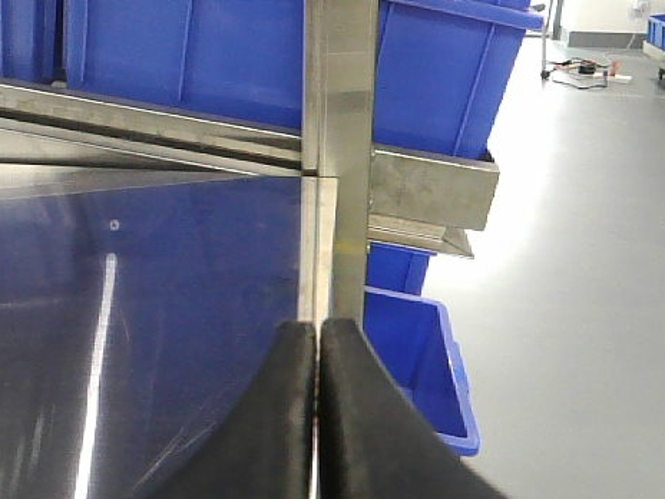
Q: Figure out whether the surface at (480, 387) or the surface at (95, 473) is nearer the camera.
A: the surface at (95, 473)
Q: Figure out whether the surface at (490, 101) or the surface at (589, 336) is nearer the camera.
A: the surface at (490, 101)
Q: Figure out whether the surface at (313, 485) or the surface at (184, 369) is nearer the camera.
A: the surface at (313, 485)
Q: What's the z-distance of the surface at (125, 300) from the camera?
A: 17.8 inches
